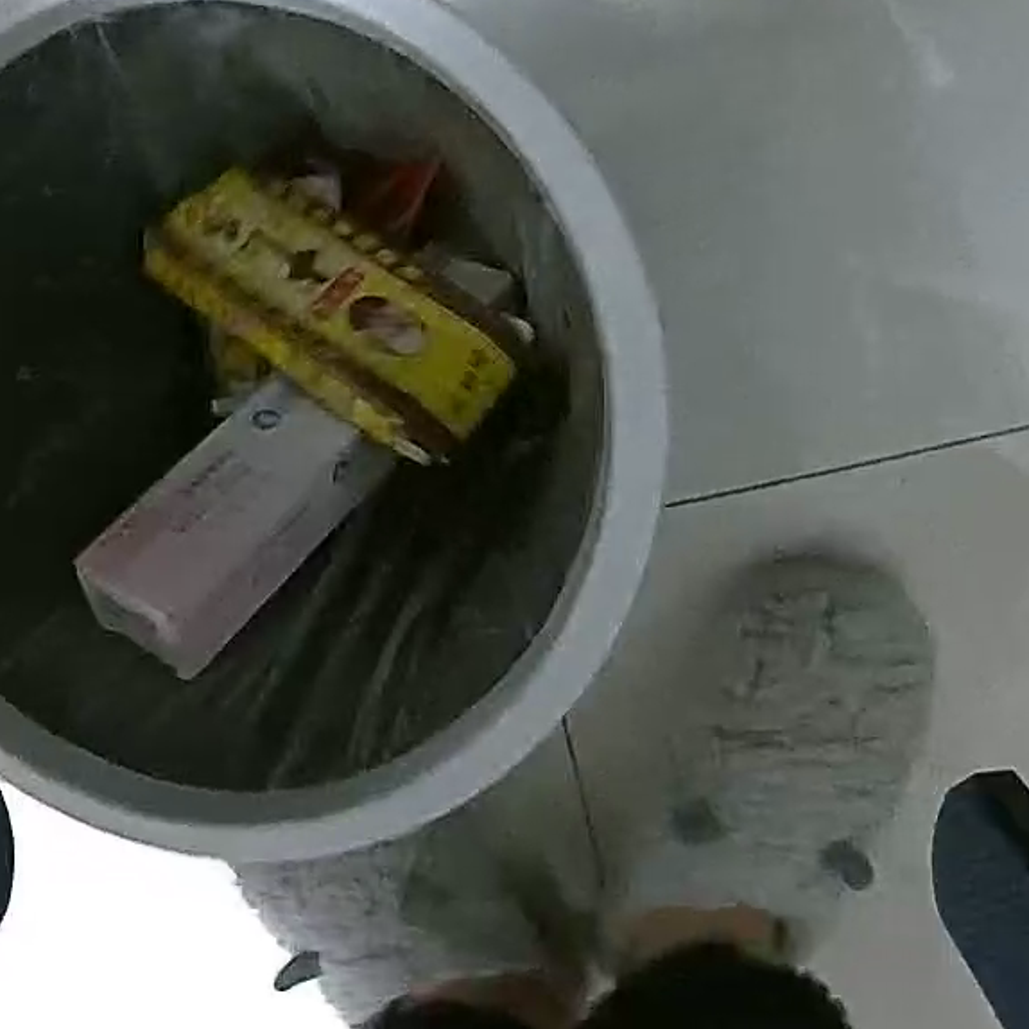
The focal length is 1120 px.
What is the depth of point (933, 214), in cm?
49.0
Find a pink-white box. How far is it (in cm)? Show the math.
Pixel: (226, 529)
Opposite edges: (120, 633), (329, 416)
Size in pixels = √((329 - 120)² + (633 - 416)²) = 301 px
Actual size ≈ 10.5 cm
Depth = focal length · actual size / size in pixels = 1120 · 10.5 / 301 = 39.1 cm
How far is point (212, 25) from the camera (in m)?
0.30
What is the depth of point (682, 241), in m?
0.51
